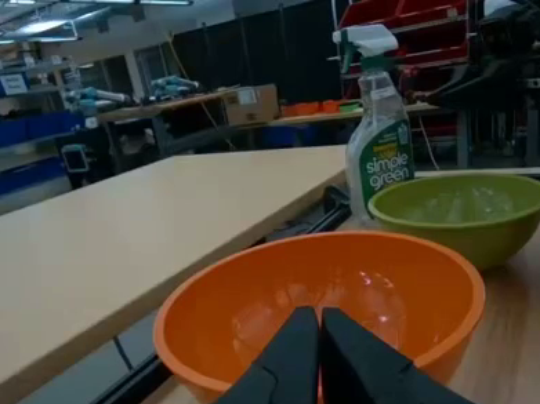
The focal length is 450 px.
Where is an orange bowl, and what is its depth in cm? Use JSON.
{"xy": [399, 281], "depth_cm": 36.5}
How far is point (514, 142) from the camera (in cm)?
310.7
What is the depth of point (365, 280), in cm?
38.9
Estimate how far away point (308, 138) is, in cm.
310.8
